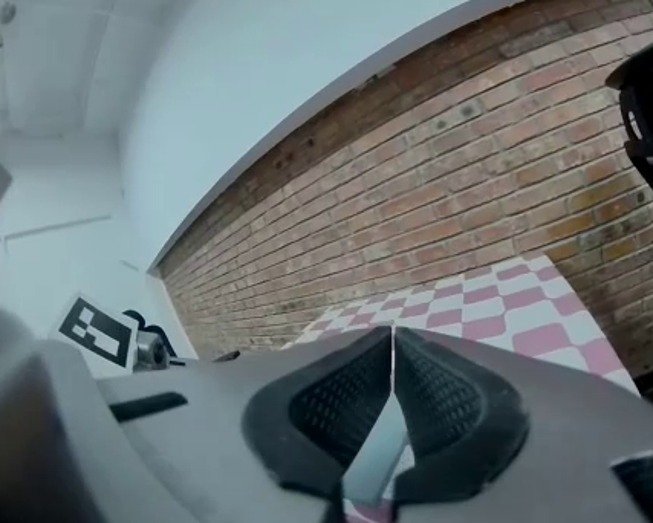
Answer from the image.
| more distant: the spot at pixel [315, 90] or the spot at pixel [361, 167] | The spot at pixel [361, 167] |
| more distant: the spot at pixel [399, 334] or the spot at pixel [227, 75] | The spot at pixel [227, 75] |
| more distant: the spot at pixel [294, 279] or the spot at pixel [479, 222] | The spot at pixel [294, 279] |
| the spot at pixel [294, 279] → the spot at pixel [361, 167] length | 58.4 cm |
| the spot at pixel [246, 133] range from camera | 79.7 cm |
